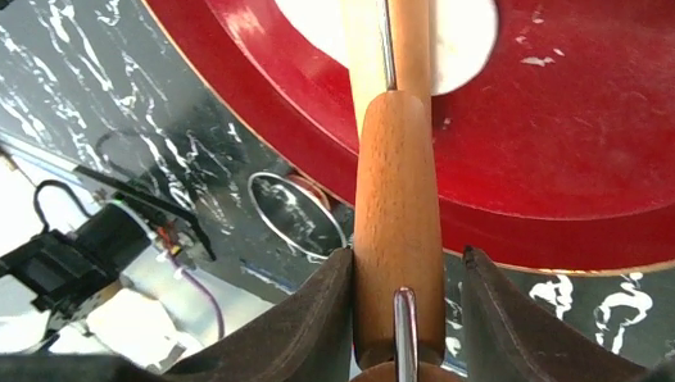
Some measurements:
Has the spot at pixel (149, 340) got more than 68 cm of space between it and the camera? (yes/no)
Yes
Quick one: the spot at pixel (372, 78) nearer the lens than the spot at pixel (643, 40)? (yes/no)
No
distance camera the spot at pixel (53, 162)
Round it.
71 cm
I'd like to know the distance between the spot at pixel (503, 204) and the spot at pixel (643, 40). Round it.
11 cm
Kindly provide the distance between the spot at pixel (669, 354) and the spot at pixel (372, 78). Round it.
21 cm
